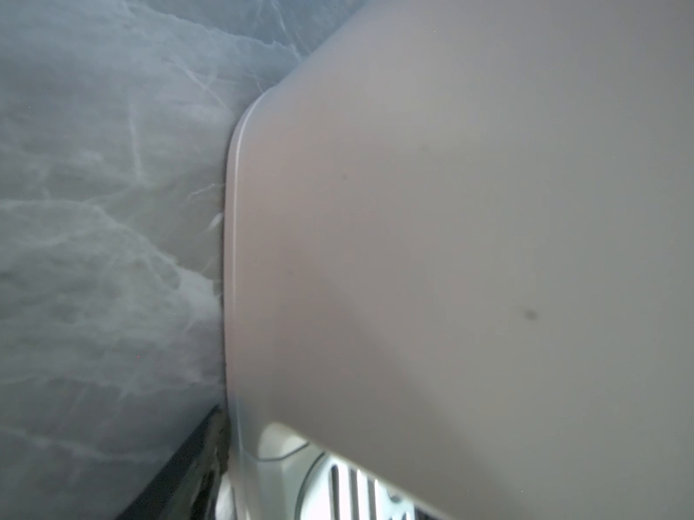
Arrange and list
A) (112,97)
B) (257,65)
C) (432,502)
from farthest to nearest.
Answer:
(257,65) → (112,97) → (432,502)

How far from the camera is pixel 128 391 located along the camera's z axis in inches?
3.01

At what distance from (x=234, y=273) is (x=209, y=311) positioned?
0.01 m

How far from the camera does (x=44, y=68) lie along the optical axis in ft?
0.22

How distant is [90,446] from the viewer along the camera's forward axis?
70mm

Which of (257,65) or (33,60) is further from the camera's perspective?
(257,65)

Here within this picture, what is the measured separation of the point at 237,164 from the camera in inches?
3.86

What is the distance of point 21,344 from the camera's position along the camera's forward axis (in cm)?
6.2

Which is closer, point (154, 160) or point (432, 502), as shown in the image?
point (432, 502)

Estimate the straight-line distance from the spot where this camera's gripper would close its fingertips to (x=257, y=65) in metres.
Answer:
0.13

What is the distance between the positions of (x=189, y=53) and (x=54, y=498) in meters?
0.12

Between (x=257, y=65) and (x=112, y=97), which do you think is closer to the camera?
(x=112, y=97)

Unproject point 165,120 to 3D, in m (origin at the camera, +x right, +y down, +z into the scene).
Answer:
(-0.058, -0.042, 0.087)

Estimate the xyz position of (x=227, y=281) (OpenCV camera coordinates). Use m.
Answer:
(-0.042, 0.007, 0.097)

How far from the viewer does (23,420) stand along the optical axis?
6.1 centimetres

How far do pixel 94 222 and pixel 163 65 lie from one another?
53 millimetres

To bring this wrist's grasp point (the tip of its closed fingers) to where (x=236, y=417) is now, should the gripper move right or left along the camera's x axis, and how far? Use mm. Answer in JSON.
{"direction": "left", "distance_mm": 28}

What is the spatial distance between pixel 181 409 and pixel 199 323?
0.03 metres

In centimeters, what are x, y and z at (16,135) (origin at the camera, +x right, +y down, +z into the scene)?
(-8.1, -2.9, 6.3)

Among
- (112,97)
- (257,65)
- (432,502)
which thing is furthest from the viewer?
(257,65)

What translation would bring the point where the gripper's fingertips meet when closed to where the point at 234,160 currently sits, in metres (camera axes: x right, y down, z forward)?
(-0.030, -0.082, 0.003)

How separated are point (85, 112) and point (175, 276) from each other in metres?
0.05

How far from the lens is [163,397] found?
0.08 meters

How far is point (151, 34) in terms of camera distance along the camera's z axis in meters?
0.09

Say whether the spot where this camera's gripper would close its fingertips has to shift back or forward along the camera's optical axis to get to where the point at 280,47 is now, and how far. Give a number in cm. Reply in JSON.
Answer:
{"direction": "forward", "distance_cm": 2.6}

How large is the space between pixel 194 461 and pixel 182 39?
0.392 ft

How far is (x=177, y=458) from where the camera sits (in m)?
0.07
